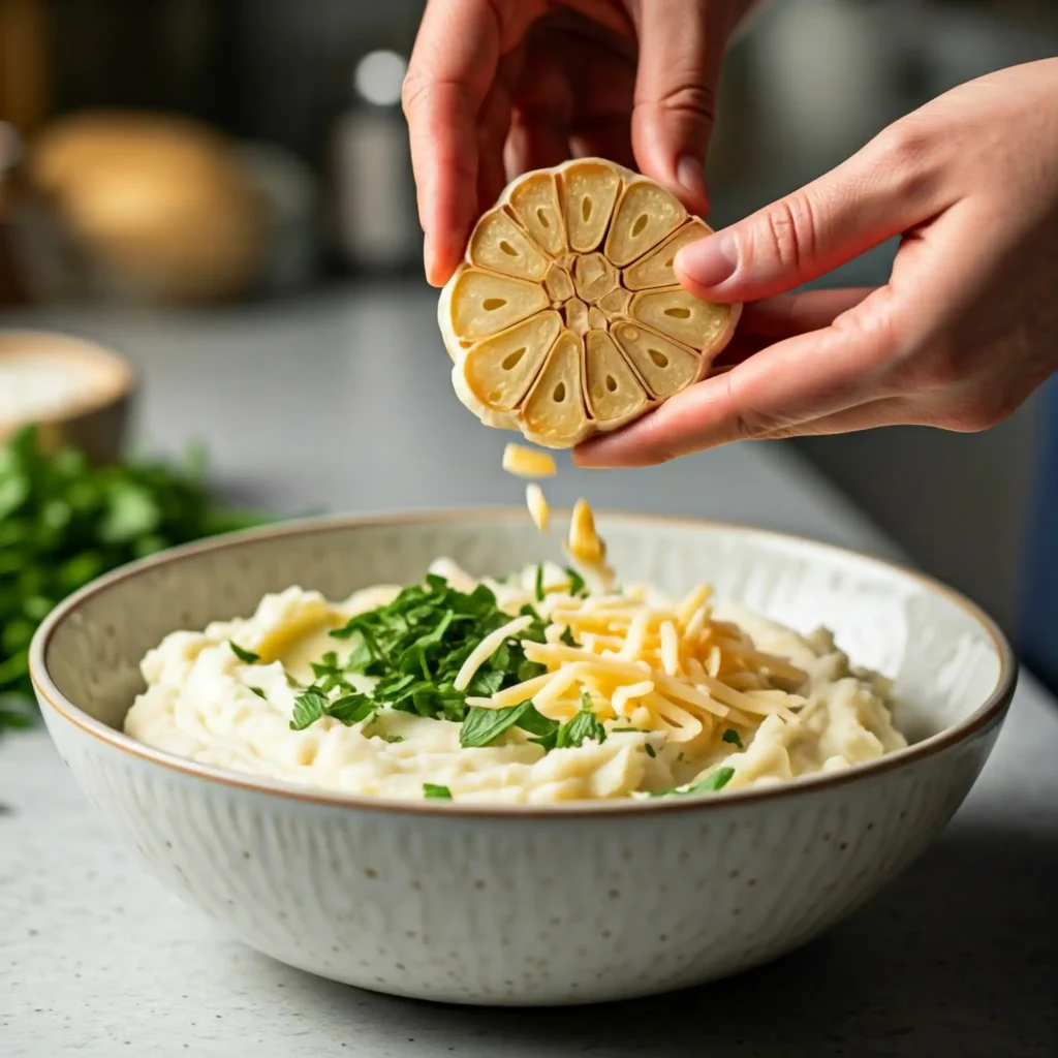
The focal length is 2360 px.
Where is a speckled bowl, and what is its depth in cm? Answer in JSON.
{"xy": [527, 860], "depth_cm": 57.2}
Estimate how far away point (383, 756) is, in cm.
63.2
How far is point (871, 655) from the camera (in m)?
0.76
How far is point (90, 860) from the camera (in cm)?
74.1
